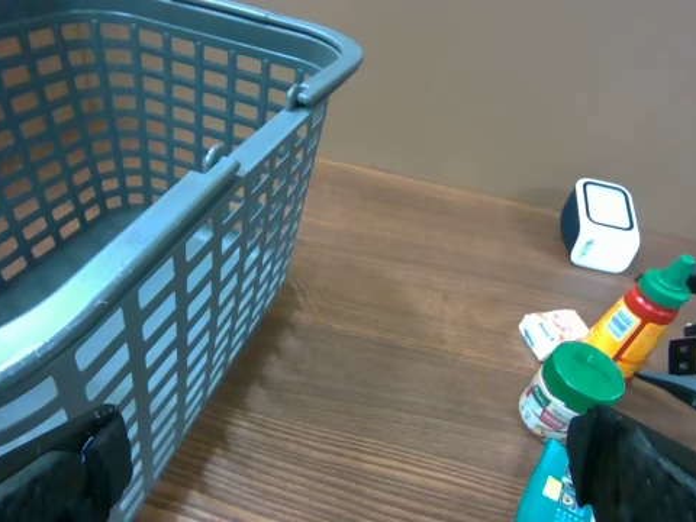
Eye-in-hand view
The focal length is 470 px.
Camera-to-point (615, 350) range in cm? Tell me briefly. The distance between the lens and point (615, 350) is 48 centimeters.
Out of point (263, 292) and point (403, 205), which one is the farther away? Tell me briefly. Of point (263, 292) and point (403, 205), the one with the larger depth is point (403, 205).
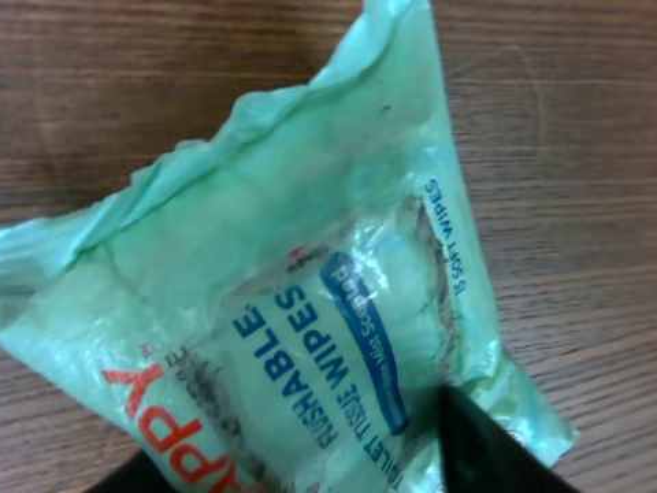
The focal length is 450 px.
Camera-to-point (41, 415) range in cm? Tell me briefly. The distance between the lens and point (41, 415) is 9 centimeters.
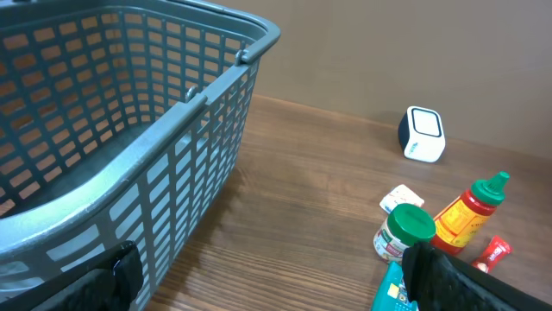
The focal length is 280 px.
Camera-to-point (279, 255) range in cm? Tell me briefly. The distance between the lens and point (279, 255) is 44 centimeters.
